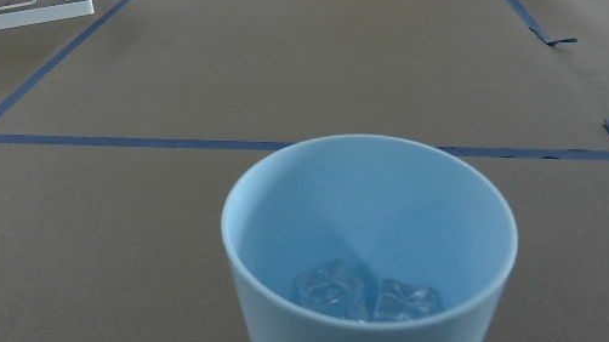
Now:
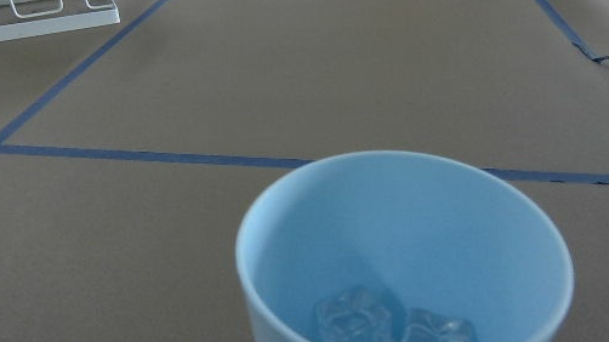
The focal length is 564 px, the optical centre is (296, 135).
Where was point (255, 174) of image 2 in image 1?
[233, 157]
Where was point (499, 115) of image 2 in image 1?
[458, 98]
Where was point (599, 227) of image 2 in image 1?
[545, 197]
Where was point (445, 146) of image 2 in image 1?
[408, 127]
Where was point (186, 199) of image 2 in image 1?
[164, 181]
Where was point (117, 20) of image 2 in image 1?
[91, 10]
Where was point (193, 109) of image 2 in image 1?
[169, 97]
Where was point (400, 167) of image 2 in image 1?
[355, 142]
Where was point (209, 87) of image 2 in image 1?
[184, 76]
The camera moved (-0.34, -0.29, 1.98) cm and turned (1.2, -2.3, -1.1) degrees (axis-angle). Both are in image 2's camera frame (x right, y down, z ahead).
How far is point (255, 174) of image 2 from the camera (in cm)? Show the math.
In image 1: (233, 157)
Lens distortion: small
With the camera's turn undone = (233, 157) rotated by (-1.2, 2.3, 1.1) degrees = (255, 168)
Parallax in y = 168 - 174 = -6 px, too small to triangulate
Depth ≈ 31.6 cm
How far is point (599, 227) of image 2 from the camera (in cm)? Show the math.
In image 1: (545, 197)
Lens distortion: small
With the camera's turn undone = (545, 197) rotated by (-1.2, 2.3, 1.1) degrees = (572, 215)
Parallax in x = 572 - 599 = -27 px
Pixels from centre = 572 - 296 = 276 px
Depth = (focal length · move right - pixels from centre · move ahead) / parallax = (564 · (-0.34) - 276 · 1.98) / (-27) = (-191.76 - 546.48) / (-27) = -738.24 / (-27) = 27.3 cm
